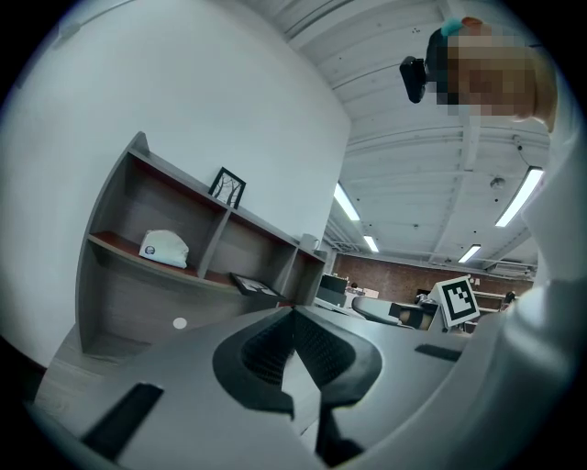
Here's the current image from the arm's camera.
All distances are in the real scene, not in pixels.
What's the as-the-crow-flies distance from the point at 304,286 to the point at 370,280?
13.5 feet

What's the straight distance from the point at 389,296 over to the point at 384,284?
1.3 feet

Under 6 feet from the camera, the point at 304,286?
yes

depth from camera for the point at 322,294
8.7 feet

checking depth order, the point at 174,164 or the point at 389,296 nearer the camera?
the point at 174,164

